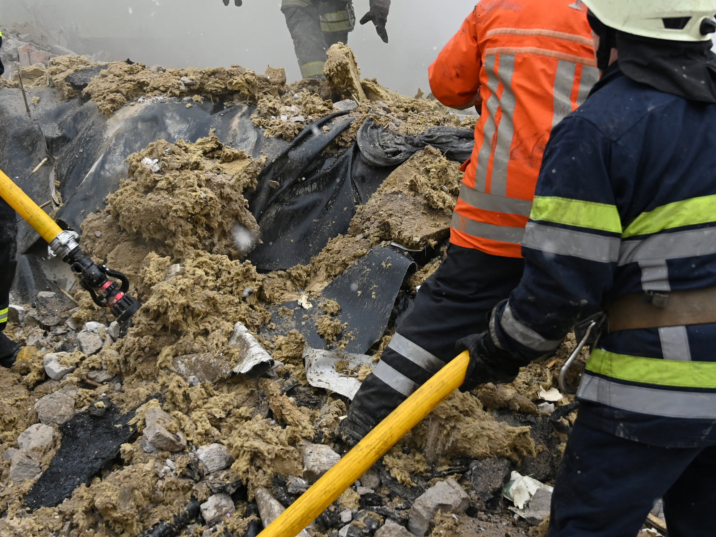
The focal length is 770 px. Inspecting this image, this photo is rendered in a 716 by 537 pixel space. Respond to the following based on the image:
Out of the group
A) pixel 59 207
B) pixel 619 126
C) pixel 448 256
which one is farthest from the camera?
pixel 59 207

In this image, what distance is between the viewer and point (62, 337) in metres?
3.69

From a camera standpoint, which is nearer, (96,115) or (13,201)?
(13,201)

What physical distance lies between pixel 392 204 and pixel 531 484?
1.51 meters

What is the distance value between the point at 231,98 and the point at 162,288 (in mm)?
1734

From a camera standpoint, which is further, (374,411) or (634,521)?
(374,411)

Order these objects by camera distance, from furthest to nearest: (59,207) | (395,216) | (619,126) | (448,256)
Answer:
1. (59,207)
2. (395,216)
3. (448,256)
4. (619,126)

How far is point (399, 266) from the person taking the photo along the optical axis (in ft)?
11.5

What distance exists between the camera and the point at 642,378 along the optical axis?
1.76 meters

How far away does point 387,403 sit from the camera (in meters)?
2.80

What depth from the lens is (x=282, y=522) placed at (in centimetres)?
194

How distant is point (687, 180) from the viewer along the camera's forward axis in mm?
1649

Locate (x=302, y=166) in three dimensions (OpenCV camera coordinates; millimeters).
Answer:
(-294, -553, 4057)

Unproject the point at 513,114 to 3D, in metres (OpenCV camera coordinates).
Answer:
(0.51, -0.50, 2.46)

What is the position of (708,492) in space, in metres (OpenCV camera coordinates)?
(0.85, 0.54, 1.91)

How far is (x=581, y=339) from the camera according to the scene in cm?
216

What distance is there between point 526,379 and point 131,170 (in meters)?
2.32

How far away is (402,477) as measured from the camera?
2.77m

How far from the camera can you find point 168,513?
8.48 ft

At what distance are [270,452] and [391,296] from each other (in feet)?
3.32

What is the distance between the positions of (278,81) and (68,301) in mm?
1856

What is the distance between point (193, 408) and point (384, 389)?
0.75 meters
